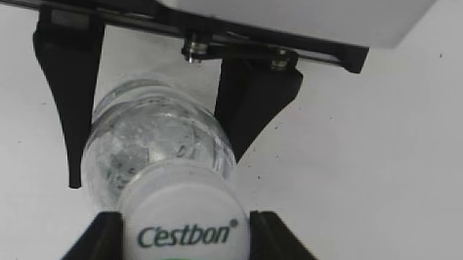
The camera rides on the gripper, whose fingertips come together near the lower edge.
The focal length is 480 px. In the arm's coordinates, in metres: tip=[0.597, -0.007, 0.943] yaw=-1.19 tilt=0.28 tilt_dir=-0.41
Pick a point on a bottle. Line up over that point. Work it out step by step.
Bottle: pixel (177, 238)
Where the gripper would land: (187, 249)
Offset right in the image ≈ -0.006 m
Offset up in the image ≈ 0.010 m
Image right, in the arm's axes = (cos(yaw), sin(yaw)) = (cos(-1.19), sin(-1.19)) = (0.372, -0.928)
Image up, in the arm's axes = (-sin(yaw), cos(yaw)) = (0.928, 0.372)
Move = offset right · image right + offset up · image up = -0.006 · (0.372, -0.928) + 0.010 · (0.928, 0.372) = (0.007, 0.009) m
Target = tip + move = (0.597, -0.007) + (0.007, 0.009) = (0.604, 0.002) m
Length of the move = √(0.007² + 0.009²) = 0.011 m
Lined up already (within 0.02 m)? 0.011 < 0.02, so yes
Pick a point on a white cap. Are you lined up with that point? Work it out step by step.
White cap: pixel (186, 221)
Where the gripper would land: (187, 249)
Offset right in the image ≈ -0.003 m
Offset up in the image ≈ 0.013 m
Image right, in the arm's axes = (cos(yaw), sin(yaw)) = (cos(-1.19), sin(-1.19)) = (0.372, -0.928)
Image up, in the arm's axes = (-sin(yaw), cos(yaw)) = (0.928, 0.372)
Move = offset right · image right + offset up · image up = -0.003 · (0.372, -0.928) + 0.013 · (0.928, 0.372) = (0.011, 0.008) m
Target = tip + move = (0.597, -0.007) + (0.011, 0.008) = (0.608, 0.001) m
Length of the move = √(0.011² + 0.008²) = 0.014 m
Lined up (within 0.02 m)? 0.014 < 0.02, so yes
